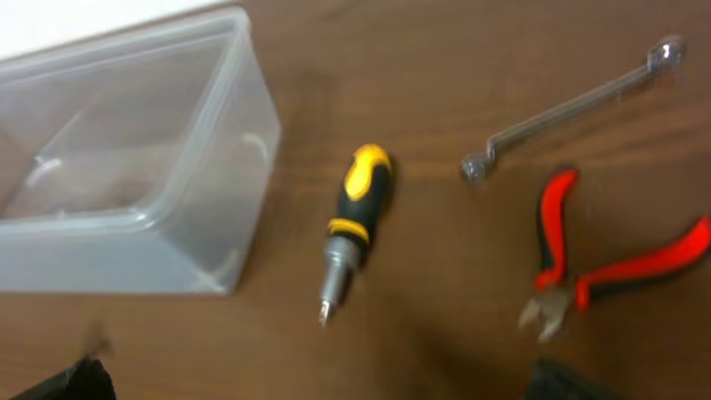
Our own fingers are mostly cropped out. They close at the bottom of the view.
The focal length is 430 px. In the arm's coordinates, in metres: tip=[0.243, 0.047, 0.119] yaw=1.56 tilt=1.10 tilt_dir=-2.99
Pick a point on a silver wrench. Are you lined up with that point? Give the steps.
Silver wrench: at (667, 52)
Going straight down, the gripper lands: below the image
Gap right in the image ≈ 0.206 m
Gap up in the image ≈ 0.245 m
Image right, in the arm's axes = (cos(yaw), sin(yaw)) = (cos(1.56), sin(1.56)) = (0.011, 1.000)
Image up, in the arm's axes = (-sin(yaw), cos(yaw)) = (-1.000, 0.011)
Move = gap right * image right + gap up * image up = 0.206 * (0.011, 1.000) + 0.245 * (-1.000, 0.011) = (-0.243, 0.209) m
Target = tip + move = (0.243, 0.047) + (-0.243, 0.209) = (0.000, 0.256) m
Length of the move = sqrt((-0.243)^2 + 0.209^2) = 0.321 m
Lined up (within 0.02 m)? 0.321 >= 0.02, so no
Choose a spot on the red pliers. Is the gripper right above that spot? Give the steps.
Red pliers: at (620, 277)
Going straight down, the gripper lands: below the image
Gap right in the image ≈ 0.115 m
Gap up in the image ≈ 0.081 m
Image right, in the arm's axes = (cos(yaw), sin(yaw)) = (cos(1.56), sin(1.56)) = (0.011, 1.000)
Image up, in the arm's axes = (-sin(yaw), cos(yaw)) = (-1.000, 0.011)
Move = gap right * image right + gap up * image up = 0.115 * (0.011, 1.000) + 0.081 * (-1.000, 0.011) = (-0.080, 0.116) m
Target = tip + move = (0.243, 0.047) + (-0.080, 0.116) = (0.163, 0.163) m
Length of the move = sqrt((-0.080)^2 + 0.116^2) = 0.141 m
Lined up (within 0.02 m)? 0.141 >= 0.02, so no
